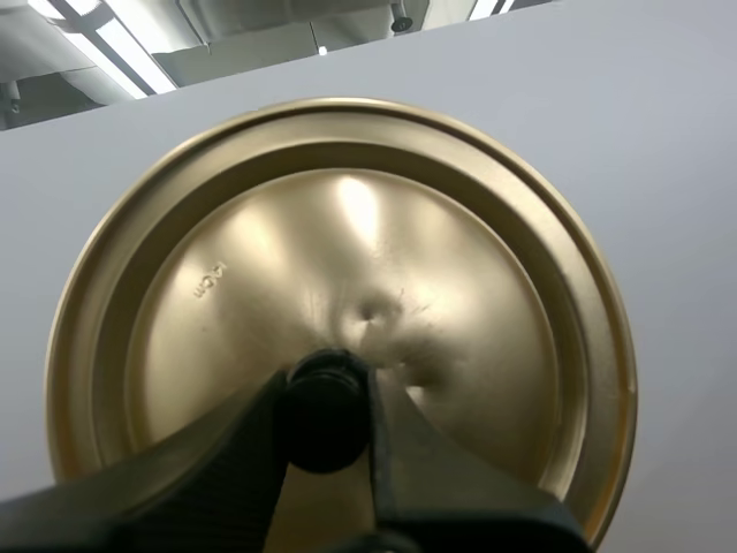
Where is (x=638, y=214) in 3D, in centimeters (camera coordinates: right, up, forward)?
(19.2, 4.5, 32.6)

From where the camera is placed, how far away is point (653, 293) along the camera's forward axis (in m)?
0.31

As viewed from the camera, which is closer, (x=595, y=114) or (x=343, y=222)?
(x=343, y=222)

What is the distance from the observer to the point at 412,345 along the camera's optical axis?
0.495 feet

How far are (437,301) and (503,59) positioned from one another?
0.30m

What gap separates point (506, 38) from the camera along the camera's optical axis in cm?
37.6

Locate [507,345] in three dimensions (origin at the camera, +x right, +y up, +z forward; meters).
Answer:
(0.044, -0.024, 0.151)

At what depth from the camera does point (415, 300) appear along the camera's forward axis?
0.15 meters

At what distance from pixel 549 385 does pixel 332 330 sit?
0.07m

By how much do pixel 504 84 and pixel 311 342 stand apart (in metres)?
0.30

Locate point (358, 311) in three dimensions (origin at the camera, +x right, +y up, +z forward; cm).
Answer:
(-0.6, -1.2, 15.3)

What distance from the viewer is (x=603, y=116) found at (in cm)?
35.2

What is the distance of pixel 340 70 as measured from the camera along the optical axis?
0.36m

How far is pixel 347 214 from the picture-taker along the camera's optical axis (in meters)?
0.16

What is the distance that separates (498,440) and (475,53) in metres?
0.33

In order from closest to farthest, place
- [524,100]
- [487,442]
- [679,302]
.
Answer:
[487,442], [679,302], [524,100]

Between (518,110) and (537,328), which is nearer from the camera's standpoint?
(537,328)

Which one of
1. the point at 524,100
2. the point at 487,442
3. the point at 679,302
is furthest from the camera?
the point at 524,100

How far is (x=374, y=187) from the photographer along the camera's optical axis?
159mm

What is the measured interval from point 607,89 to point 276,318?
34.5 cm

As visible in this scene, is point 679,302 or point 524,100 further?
point 524,100

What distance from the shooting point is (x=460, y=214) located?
0.516 ft

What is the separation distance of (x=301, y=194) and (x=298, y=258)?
0.02 metres
